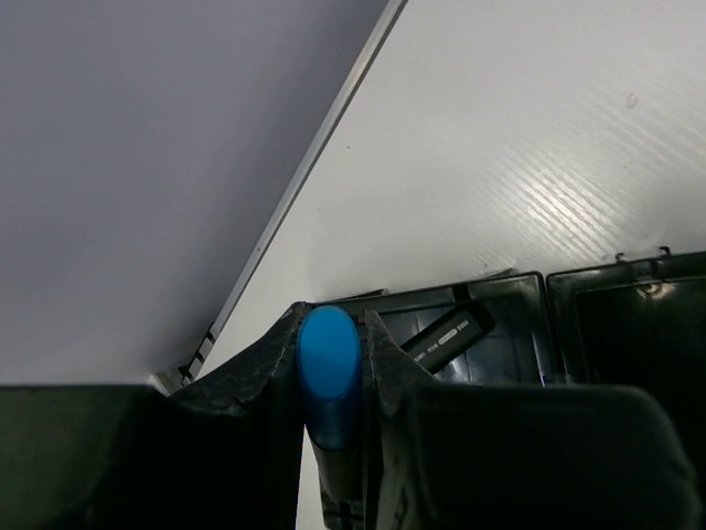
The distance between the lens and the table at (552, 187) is 24.4cm.
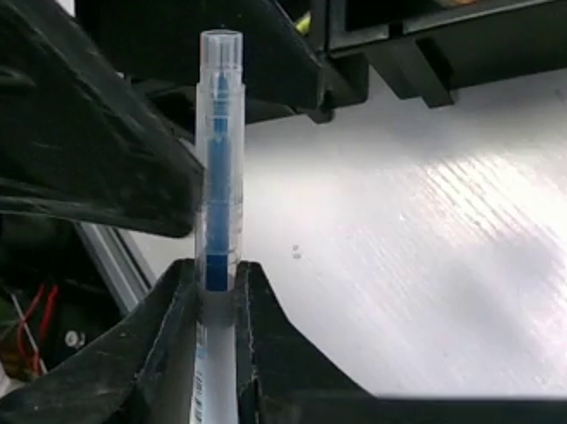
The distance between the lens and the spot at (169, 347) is 9.7cm.
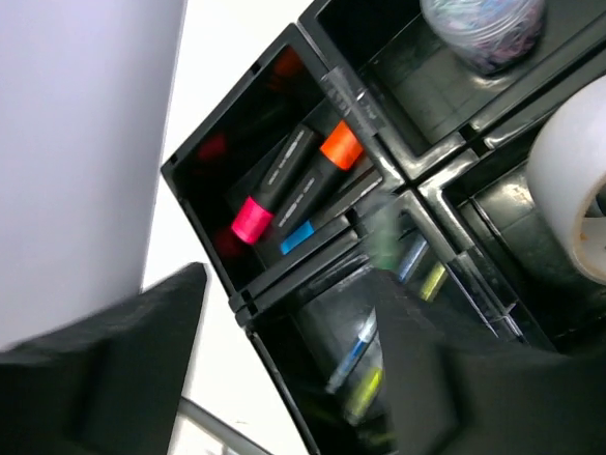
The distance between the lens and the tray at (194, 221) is 32.7cm.
